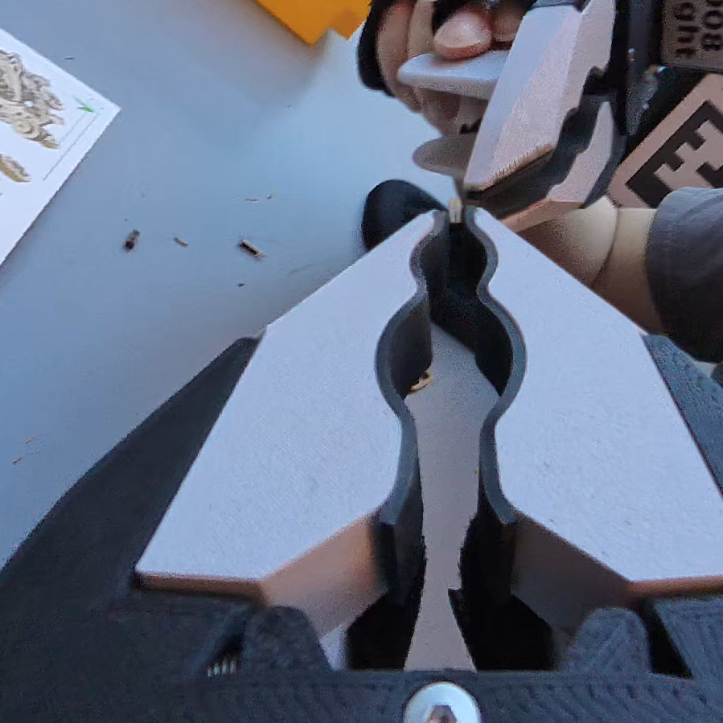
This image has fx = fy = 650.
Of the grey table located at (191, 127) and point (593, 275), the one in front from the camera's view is the grey table located at (191, 127).
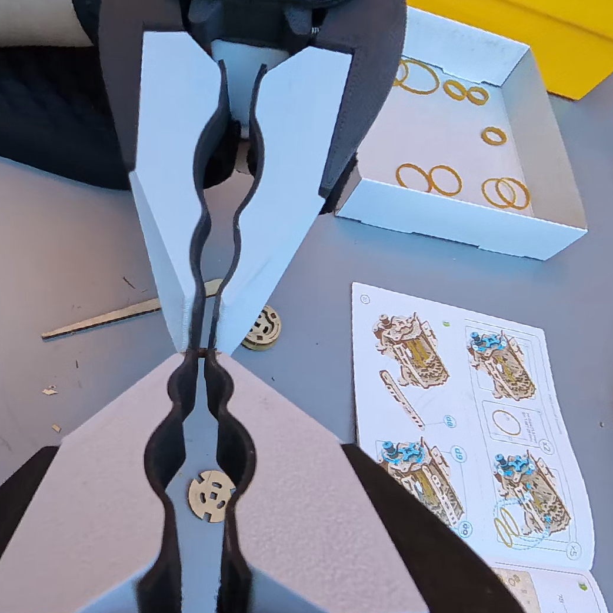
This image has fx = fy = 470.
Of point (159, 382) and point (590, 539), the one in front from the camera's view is point (159, 382).
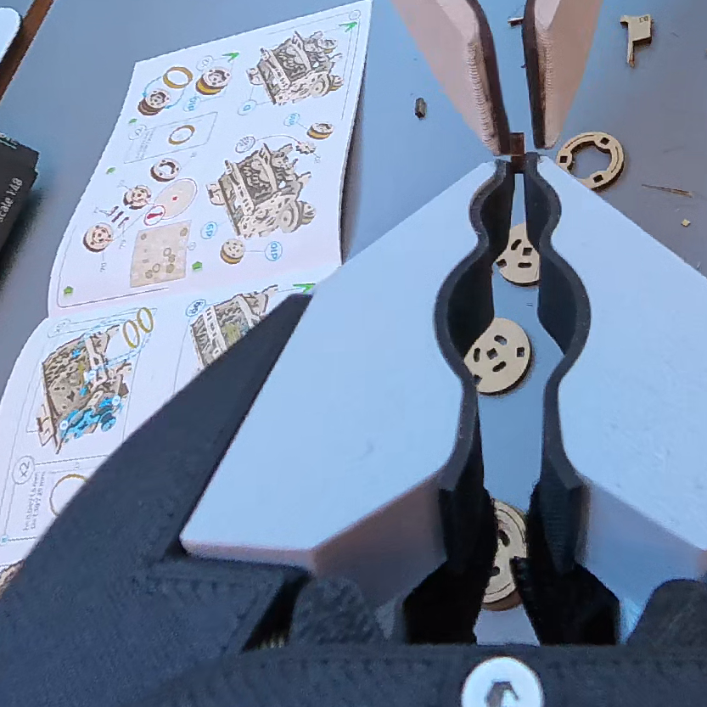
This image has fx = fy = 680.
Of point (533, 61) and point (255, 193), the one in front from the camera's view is point (533, 61).
